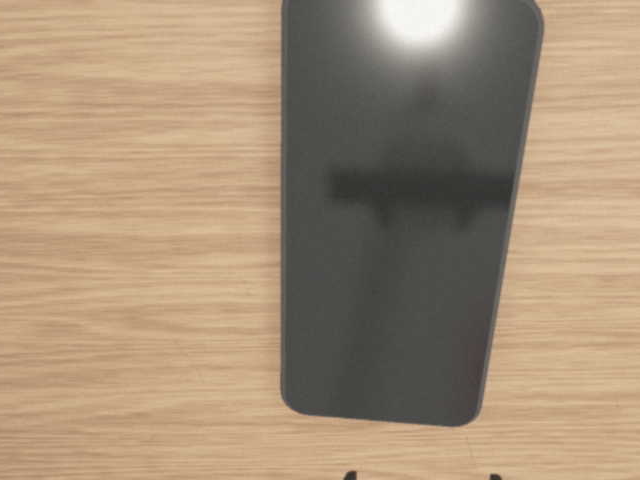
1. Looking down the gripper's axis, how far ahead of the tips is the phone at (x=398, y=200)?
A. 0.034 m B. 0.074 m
B
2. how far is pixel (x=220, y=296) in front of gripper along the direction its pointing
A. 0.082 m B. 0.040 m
A
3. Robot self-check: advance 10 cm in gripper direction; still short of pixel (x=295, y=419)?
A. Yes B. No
B
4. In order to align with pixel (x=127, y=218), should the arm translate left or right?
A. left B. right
A
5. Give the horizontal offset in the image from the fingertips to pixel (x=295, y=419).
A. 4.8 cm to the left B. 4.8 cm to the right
A
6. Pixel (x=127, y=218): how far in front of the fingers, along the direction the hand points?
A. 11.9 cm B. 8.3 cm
B
